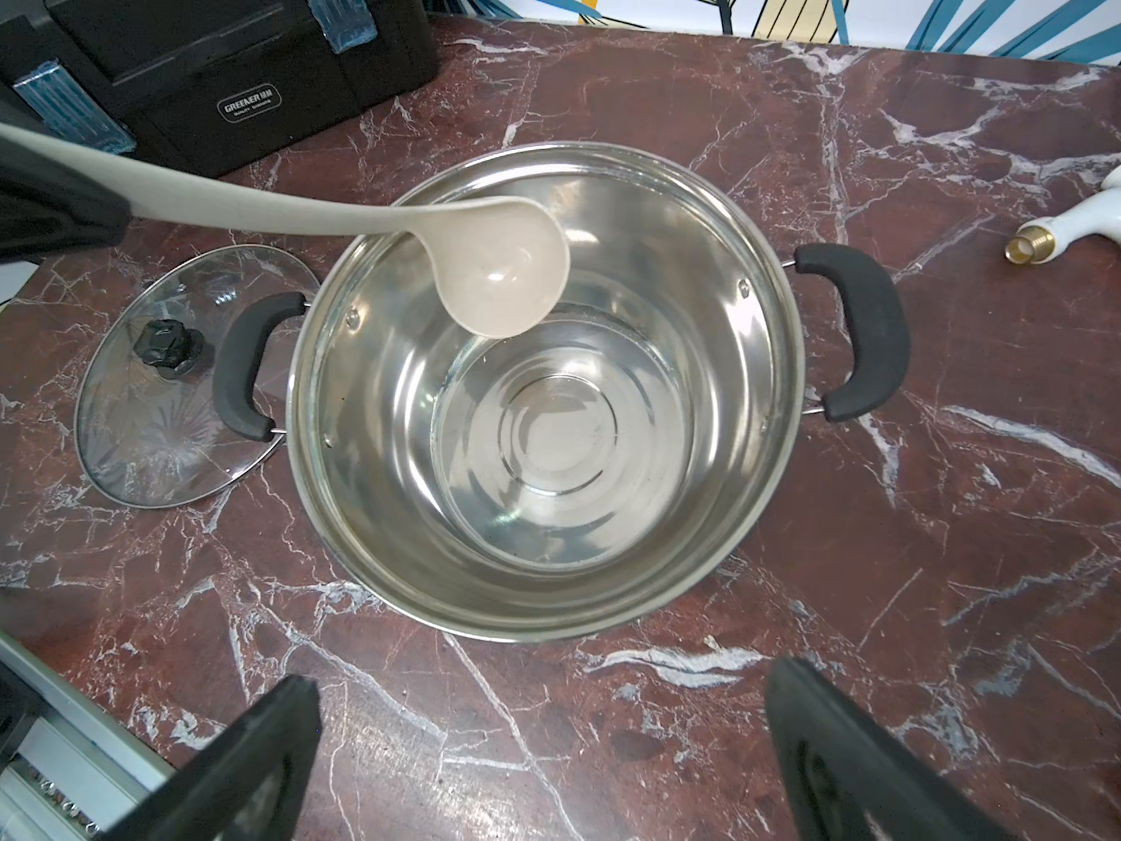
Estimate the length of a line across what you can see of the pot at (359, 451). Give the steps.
Actual size: about 25.4 cm
Edge pixels: (356, 578), (736, 206)
Size in pixels = sqrt((736 - 356)^2 + (578 - 206)^2) = 532 px
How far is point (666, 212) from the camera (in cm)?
27.5
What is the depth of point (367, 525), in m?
0.242
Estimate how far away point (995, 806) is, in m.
0.235
